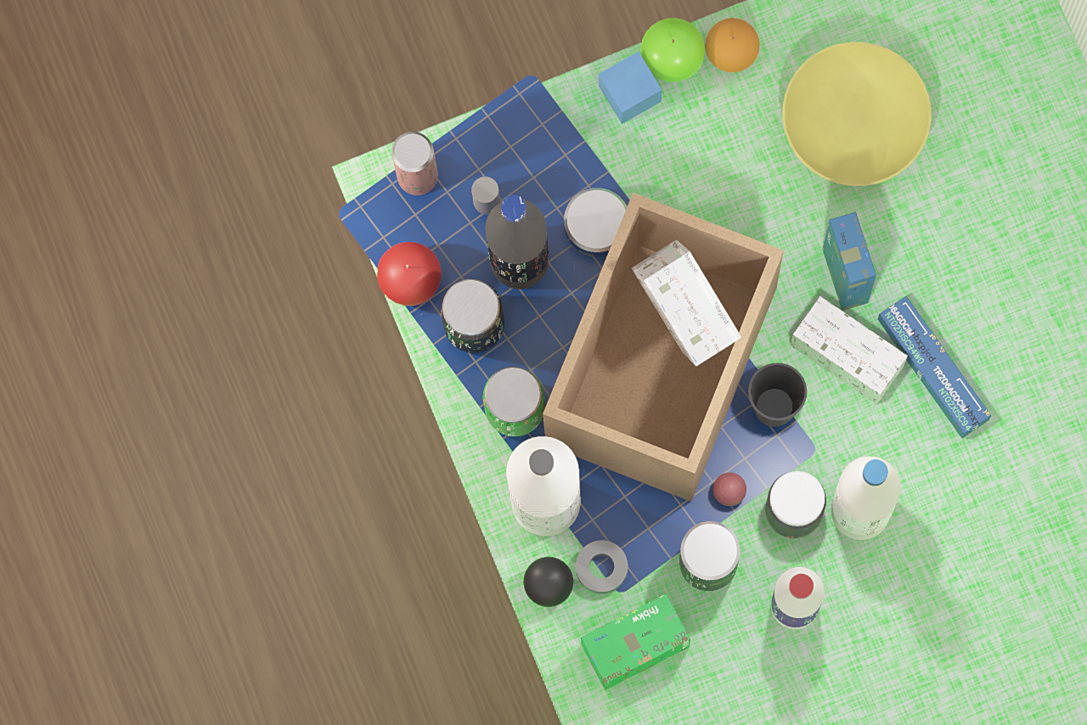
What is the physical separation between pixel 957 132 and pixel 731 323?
48.4 cm

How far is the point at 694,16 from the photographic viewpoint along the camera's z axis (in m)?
6.124

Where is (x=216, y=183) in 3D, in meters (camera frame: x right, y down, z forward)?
(-0.500, -0.274, 6.088)

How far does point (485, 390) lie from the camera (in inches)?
197.33

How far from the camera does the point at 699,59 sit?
5.132 meters

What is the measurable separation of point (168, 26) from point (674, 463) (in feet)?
5.270

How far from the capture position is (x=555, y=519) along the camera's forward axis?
4.954 m

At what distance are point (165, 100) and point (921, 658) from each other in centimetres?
170.2

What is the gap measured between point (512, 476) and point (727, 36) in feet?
2.254

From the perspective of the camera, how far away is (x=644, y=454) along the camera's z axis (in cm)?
487.0

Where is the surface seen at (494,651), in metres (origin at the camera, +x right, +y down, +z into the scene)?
(-0.073, 0.432, 5.942)

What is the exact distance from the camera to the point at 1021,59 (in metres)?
5.180

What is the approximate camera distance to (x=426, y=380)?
5.113 metres

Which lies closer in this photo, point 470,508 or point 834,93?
point 834,93

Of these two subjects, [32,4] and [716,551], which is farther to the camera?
[32,4]

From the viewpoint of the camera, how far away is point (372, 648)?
5.946 m
